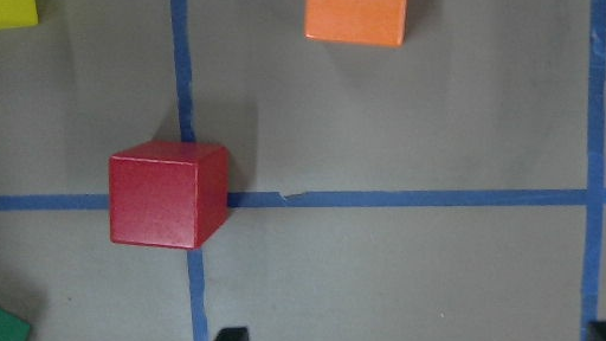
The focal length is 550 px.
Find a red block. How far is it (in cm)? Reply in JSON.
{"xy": [169, 187], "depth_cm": 28.8}
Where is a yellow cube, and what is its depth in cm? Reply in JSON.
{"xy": [13, 6], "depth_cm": 30.5}
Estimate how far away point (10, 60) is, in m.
0.332
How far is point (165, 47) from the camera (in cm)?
32.6
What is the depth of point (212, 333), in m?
0.354
